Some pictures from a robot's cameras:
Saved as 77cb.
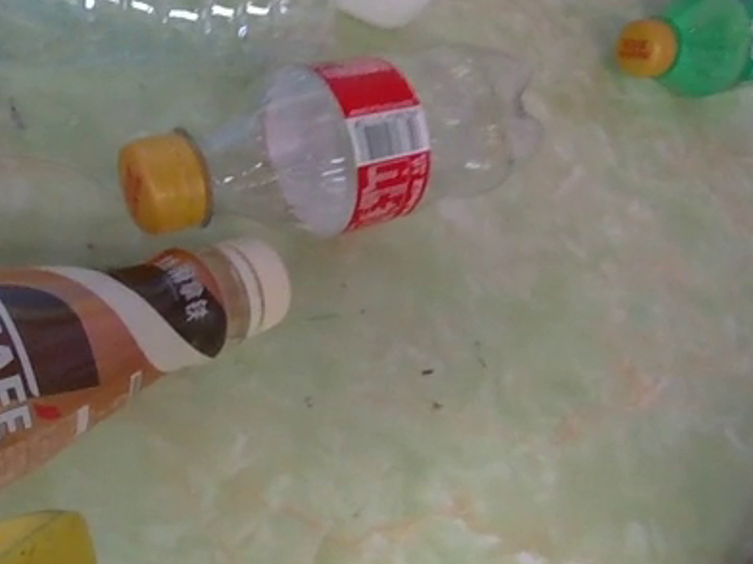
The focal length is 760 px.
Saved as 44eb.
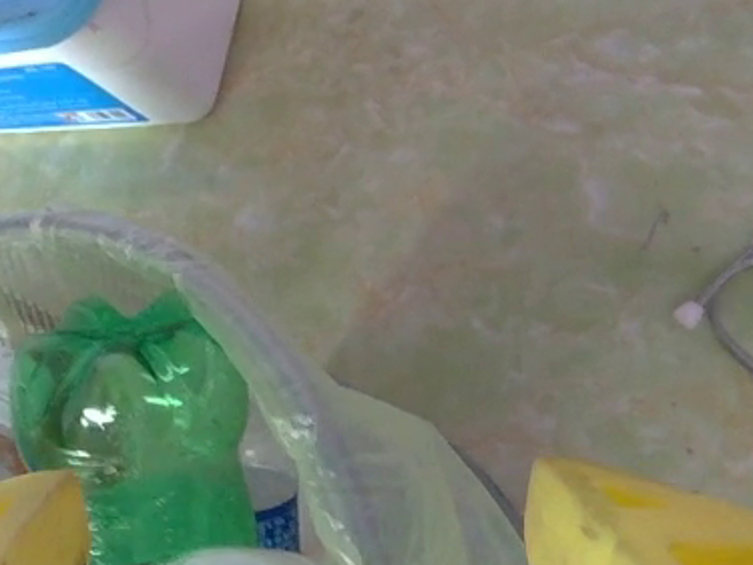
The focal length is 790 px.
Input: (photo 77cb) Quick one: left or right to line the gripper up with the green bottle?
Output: right
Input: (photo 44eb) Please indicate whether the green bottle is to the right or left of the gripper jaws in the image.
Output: left
